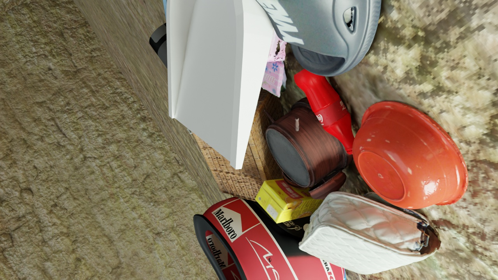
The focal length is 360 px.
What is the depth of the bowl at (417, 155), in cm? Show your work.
Edge pixels: (353, 158), (463, 158)
Physical span ~ 11.6 cm
Apparent span = 463 - 353 = 110 px
Distance = focal length * physical span / apparent span = 360 * 11.6 / 110 = 38.0 cm
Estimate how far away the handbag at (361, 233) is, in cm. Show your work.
Edge pixels: (310, 216), (436, 251)
Physical span ~ 18.2 cm
Apparent span = sqrt((436 - 310)**2 + (251 - 216)**2) = 131 px
Distance = focal length * physical span / apparent span = 360 * 18.2 / 131 = 50.0 cm
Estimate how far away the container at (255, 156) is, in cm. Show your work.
Edge pixels: (205, 160), (283, 112)
Physical span ~ 15.6 cm
Apparent span = sqrt((283 - 205)**2 + (160 - 112)**2) = 92 px
Distance = focal length * physical span / apparent span = 360 * 15.6 / 92 = 61.0 cm
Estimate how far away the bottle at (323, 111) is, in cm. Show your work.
Edge pixels: (301, 71), (352, 153)
Physical span ~ 11.8 cm
Apparent span = sqrt((352 - 301)**2 + (153 - 71)**2) = 97 px
Distance = focal length * physical span / apparent span = 360 * 11.8 / 97 = 43.8 cm
